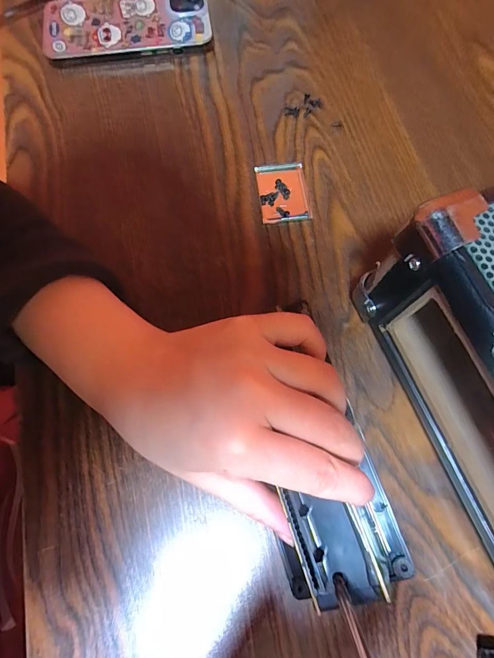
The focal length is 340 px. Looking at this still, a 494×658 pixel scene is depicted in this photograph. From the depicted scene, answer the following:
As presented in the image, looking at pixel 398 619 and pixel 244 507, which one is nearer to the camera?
pixel 244 507

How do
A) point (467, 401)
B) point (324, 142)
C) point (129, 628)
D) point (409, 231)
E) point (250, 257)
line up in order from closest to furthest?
point (409, 231) → point (129, 628) → point (467, 401) → point (250, 257) → point (324, 142)

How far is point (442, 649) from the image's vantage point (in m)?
0.185

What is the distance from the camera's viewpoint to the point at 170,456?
0.481 ft

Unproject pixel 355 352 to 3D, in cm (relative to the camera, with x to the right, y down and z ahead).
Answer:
(7.3, 1.6, 23.3)

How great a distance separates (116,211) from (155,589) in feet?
0.844

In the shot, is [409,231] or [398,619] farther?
[398,619]

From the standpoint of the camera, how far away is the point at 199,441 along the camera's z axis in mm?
133

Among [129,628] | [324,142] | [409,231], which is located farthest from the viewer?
[324,142]

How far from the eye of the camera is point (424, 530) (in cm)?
20.1

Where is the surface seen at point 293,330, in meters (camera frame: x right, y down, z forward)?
(0.022, 0.001, 0.162)

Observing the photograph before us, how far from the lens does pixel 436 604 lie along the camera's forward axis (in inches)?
7.47

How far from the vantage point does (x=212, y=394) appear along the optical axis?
0.447 ft

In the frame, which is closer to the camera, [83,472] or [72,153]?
[83,472]

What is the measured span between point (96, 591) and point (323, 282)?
0.233m

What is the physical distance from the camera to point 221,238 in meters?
0.260

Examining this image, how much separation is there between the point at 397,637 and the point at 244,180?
0.309 m

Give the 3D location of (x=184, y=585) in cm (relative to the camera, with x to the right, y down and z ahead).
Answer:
(-3.5, 14.4, 19.4)

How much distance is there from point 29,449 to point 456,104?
41.8cm

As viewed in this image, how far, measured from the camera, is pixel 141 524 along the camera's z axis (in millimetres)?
202

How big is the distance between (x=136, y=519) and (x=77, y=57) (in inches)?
15.29

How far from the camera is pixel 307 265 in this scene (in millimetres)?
251

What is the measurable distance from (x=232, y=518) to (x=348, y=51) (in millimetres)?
403
